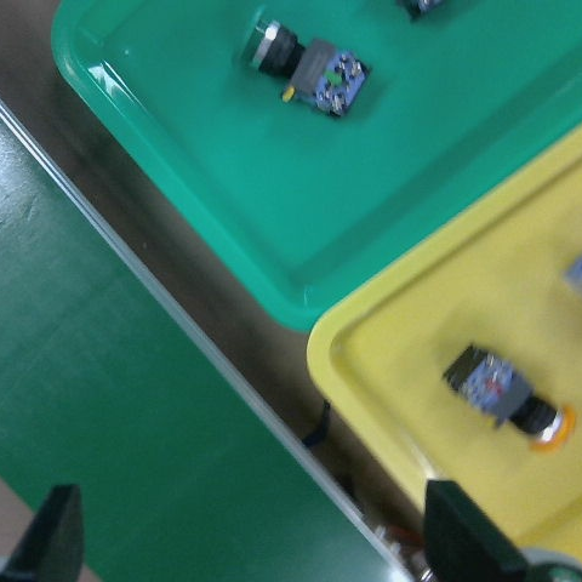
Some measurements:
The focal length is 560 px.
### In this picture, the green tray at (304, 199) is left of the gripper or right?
Right.

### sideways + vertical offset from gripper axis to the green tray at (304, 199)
In the end effector's frame, pointing the fingers straight at the green tray at (304, 199) calls for a shift of 5.1 cm to the right and 9.9 cm up.

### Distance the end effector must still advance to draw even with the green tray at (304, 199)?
21.9 cm ahead.

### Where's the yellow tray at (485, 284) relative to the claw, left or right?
That's right.

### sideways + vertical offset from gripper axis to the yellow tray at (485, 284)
Go 17.1 cm to the right and 4.3 cm up.

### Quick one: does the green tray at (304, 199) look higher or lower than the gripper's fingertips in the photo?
The green tray at (304, 199) is higher in the photo.

